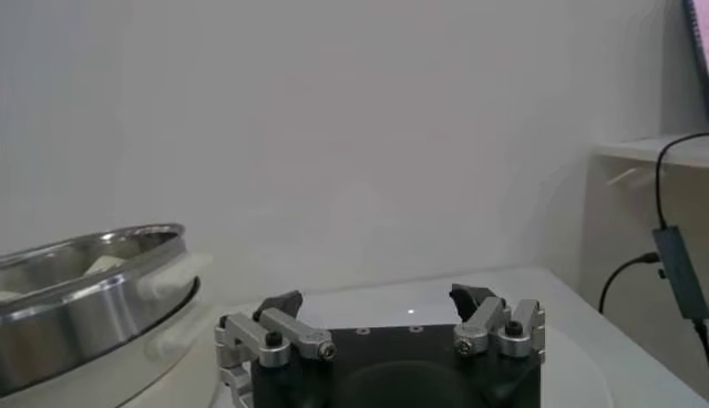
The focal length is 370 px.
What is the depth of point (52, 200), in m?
0.720
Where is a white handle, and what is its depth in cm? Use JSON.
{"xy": [175, 275], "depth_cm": 38.6}
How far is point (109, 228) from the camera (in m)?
0.734
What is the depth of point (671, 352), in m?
0.739
